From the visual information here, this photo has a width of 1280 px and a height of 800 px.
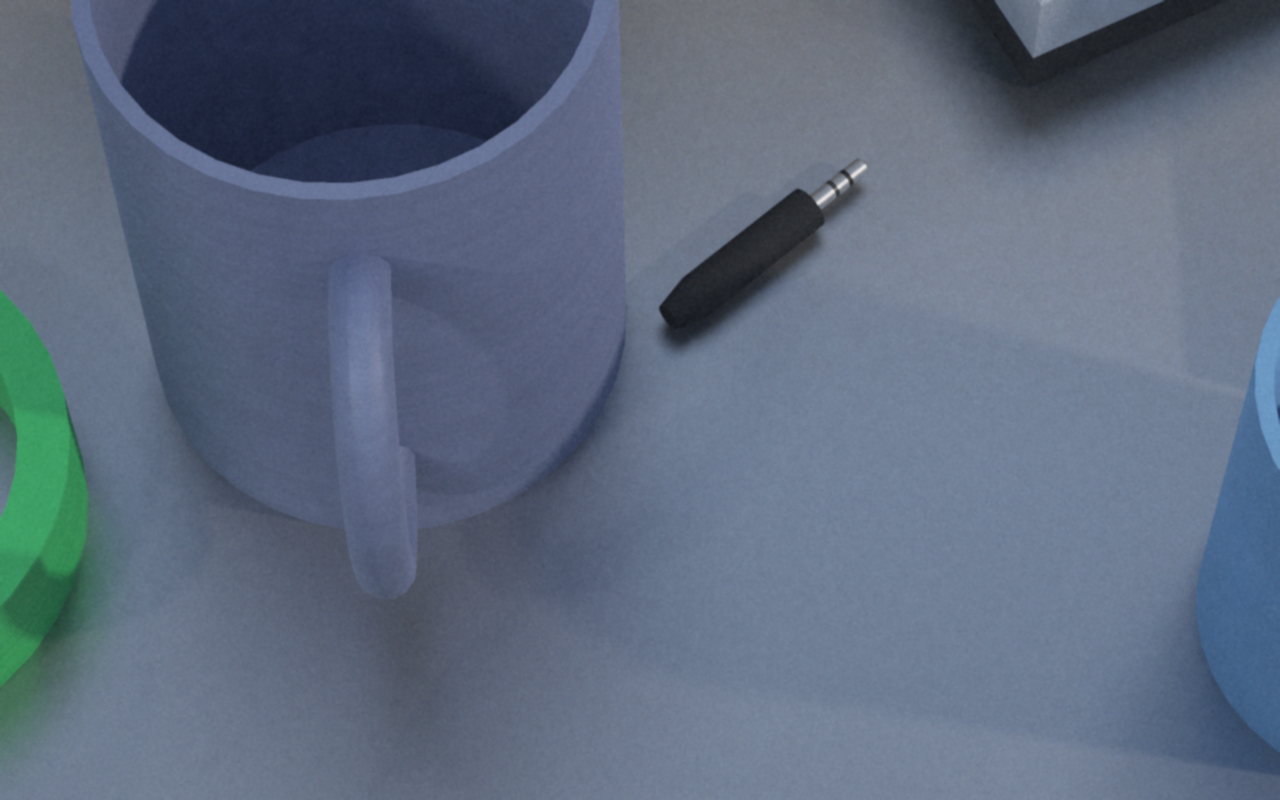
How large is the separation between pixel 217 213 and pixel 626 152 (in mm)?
141

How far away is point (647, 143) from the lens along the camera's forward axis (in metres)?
0.730

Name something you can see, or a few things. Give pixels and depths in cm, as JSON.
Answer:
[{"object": "plug", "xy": [754, 250], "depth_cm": 70.9}]

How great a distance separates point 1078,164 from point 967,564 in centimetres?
8.7

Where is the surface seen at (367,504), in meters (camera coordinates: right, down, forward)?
(-0.043, 0.016, 0.607)

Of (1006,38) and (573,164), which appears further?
(1006,38)

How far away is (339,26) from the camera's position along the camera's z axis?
0.698m

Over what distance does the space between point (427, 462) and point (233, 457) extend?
0.038 meters

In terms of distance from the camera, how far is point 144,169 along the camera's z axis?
609 millimetres

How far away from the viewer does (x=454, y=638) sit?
0.681m

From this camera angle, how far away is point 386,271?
1.993 ft

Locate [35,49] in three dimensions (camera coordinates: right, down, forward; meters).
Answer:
(-0.116, -0.067, 0.742)

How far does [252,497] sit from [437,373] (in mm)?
66

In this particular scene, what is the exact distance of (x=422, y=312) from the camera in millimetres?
626

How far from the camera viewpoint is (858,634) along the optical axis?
2.232 feet

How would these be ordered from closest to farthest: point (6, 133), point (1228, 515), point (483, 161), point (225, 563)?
1. point (483, 161)
2. point (1228, 515)
3. point (225, 563)
4. point (6, 133)

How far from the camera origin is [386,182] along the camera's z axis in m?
0.594
